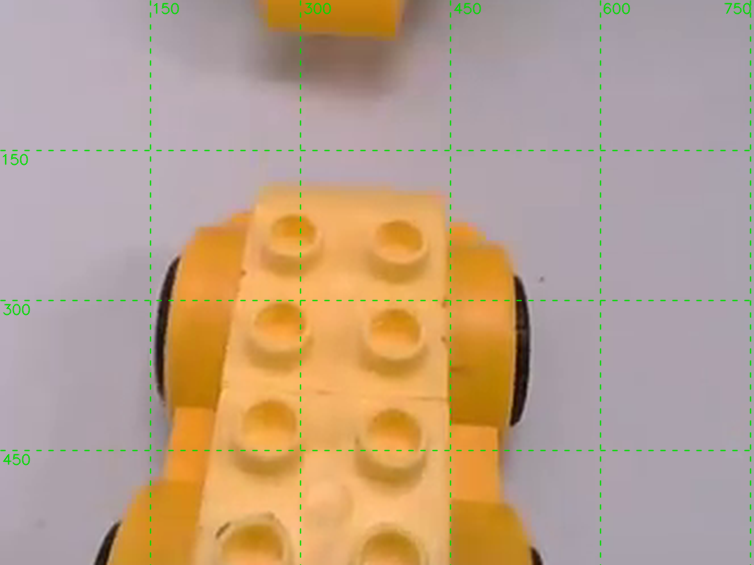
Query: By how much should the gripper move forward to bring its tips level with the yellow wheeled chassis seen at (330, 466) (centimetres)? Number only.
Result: 1.6
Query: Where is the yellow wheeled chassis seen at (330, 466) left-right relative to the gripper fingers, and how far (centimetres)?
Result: 0.4 to the left
